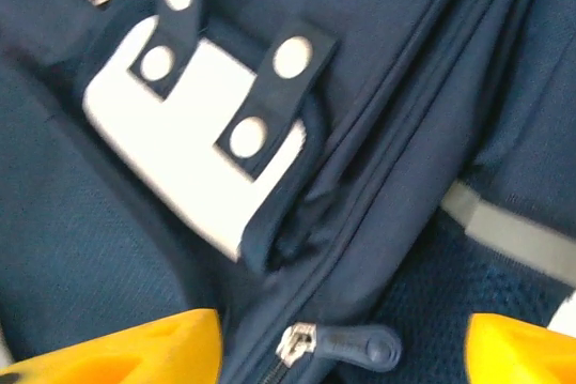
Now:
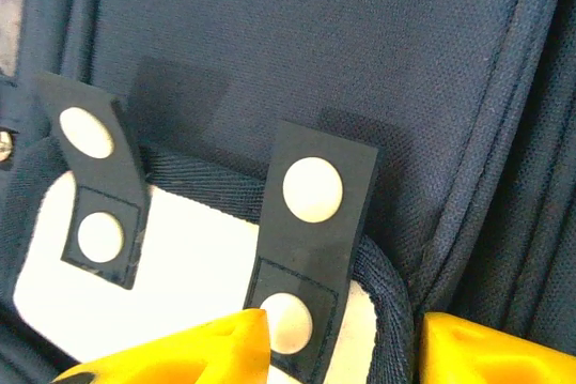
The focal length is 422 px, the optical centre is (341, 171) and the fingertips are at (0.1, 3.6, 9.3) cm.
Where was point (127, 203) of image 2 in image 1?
[183, 45]
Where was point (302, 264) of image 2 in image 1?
[271, 102]
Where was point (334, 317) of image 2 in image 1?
[279, 136]
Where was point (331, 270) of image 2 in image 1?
[286, 108]
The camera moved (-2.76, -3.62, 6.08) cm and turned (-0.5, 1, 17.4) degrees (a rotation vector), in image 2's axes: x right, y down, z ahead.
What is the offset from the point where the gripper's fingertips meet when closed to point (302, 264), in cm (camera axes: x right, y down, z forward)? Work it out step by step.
In image 1: (271, 102)
Lens distortion: small
Corrected for the turn = (271, 102) rotated by (0.5, -1, -17.4) degrees = (245, 123)
Parallax in y = 123 - 264 = -141 px
Pixels from centre = 123 - 171 = -48 px
Depth = (focal length * move down - pixels from centre * move ahead) / parallax = (422 * (-3.62) - (-48) * 6.08) / (-141) = (-1527.64 - (-291.84)) / (-141) = -1235.8 / (-141) = 8.8 cm
Right of the camera = (x - centre x) * depth / focal length = (302 - 341) * 8.8 / 422 = -0.8 cm
Down from the camera = (y - centre y) * depth / focal length = (264 - 171) * 8.8 / 422 = 1.9 cm
Offset = (right, down, depth) - fingertips = (-0.8, 1.9, 8.8) - (0.1, 3.6, 9.3) = (-0.9, -1.7, -0.5) cm
Would closing now pinch that exact spot? maybe
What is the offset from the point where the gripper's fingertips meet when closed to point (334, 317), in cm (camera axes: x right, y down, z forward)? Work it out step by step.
In image 1: (279, 136)
Lens distortion: small
Corrected for the turn = (279, 136) rotated by (0.5, -1, -17.4) degrees = (263, 154)
Parallax in y = 154 - 317 = -163 px
Pixels from centre = 154 - 171 = -17 px
Depth = (focal length * move down - pixels from centre * move ahead) / parallax = (422 * (-3.62) - (-17) * 6.08) / (-163) = (-1527.64 - (-103.36)) / (-163) = -1424.28 / (-163) = 8.7 cm
Right of the camera = (x - centre x) * depth / focal length = (334 - 341) * 8.7 / 422 = -0.1 cm
Down from the camera = (y - centre y) * depth / focal length = (317 - 171) * 8.7 / 422 = 3.0 cm
Offset = (right, down, depth) - fingertips = (-0.1, 3.0, 8.7) - (0.1, 3.6, 9.3) = (-0.2, -0.6, -0.6) cm
Would closing now pinch that exact spot? yes
